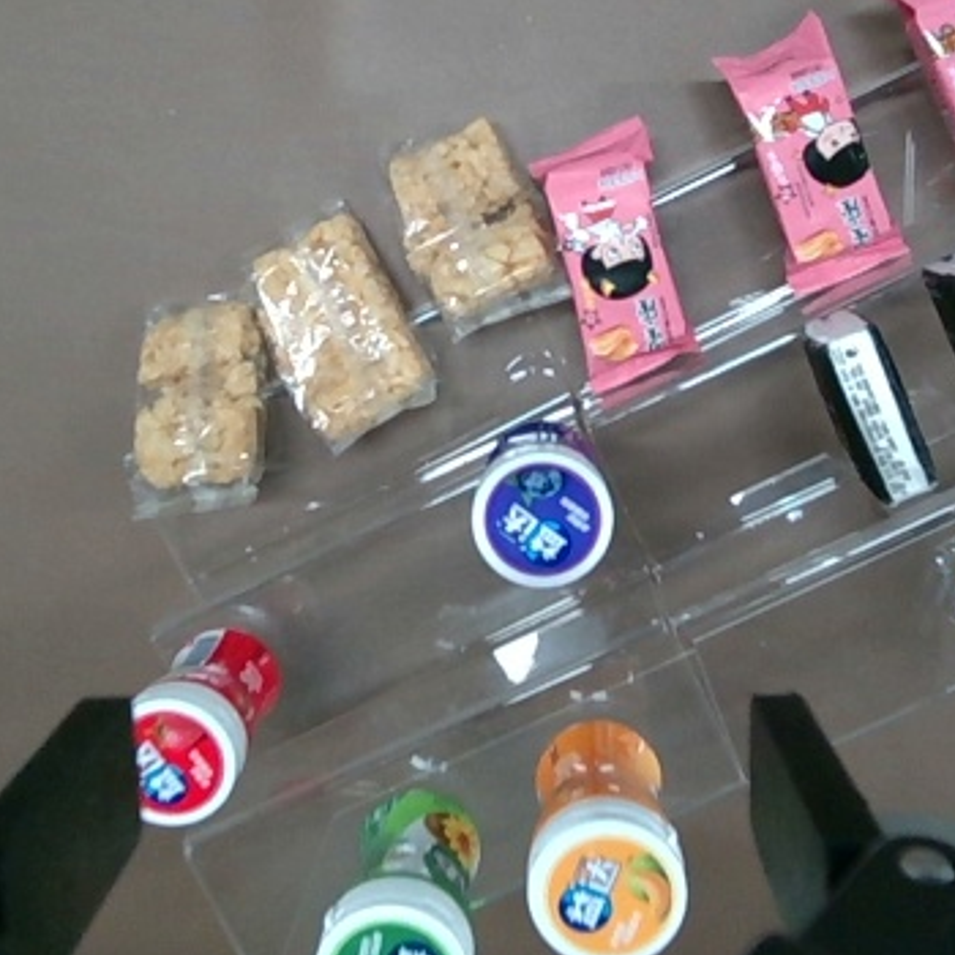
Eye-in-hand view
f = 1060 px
Operator: How far ahead, along the approach direction, is the orange-bodied bottle located at (607,866) from the gripper fingers? A rough figure will do.
Robot: around 7 inches
Operator: From the wrist camera view, how far is the green gum located at (402,923) from the fingertips? A rough figure will do.
Robot: around 10 inches
Operator: Relative to the hand, does the orange-bodied bottle located at (607,866) fall on the left or right?
Robot: right
